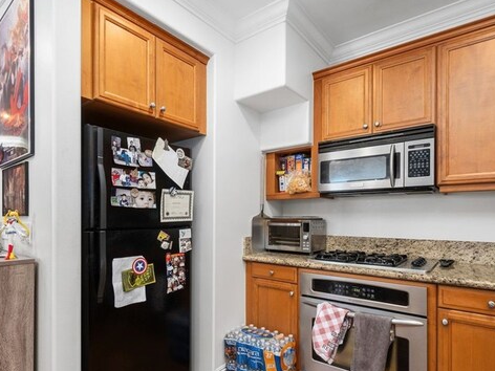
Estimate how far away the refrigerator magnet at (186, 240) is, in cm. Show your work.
Opposite edges: (184, 228), (185, 252)
Physical size ≈ 16.9 cm
Size in the image = √((185 - 184)² + (252 - 228)²) = 24 px
Focal length ≈ 290 px
Distance = focal length · physical size / size in the image = 290 · 16.9 / 24 = 204.2 cm
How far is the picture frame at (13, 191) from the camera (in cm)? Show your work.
Opposite edges: (19, 163), (20, 215)
Physical size ≈ 31.1 cm
Size in the image = √((20 - 19)² + (215 - 163)²) = 52 px
Distance = focal length · physical size / size in the image = 290 · 31.1 / 52 = 173.4 cm
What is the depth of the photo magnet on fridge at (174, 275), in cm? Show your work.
Opposite edges: (175, 253), (177, 291)
Physical size ≈ 25.7 cm
Size in the image = √((177 - 175)² + (291 - 253)²) = 38 px
Distance = focal length · physical size / size in the image = 290 · 25.7 / 38 = 196.1 cm
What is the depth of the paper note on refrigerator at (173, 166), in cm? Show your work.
Opposite edges: (155, 143), (187, 176)
Physical size ≈ 29.8 cm
Size in the image = √((187 - 155)² + (176 - 143)²) = 46 px
Distance = focal length · physical size / size in the image = 290 · 29.8 / 46 = 187.9 cm
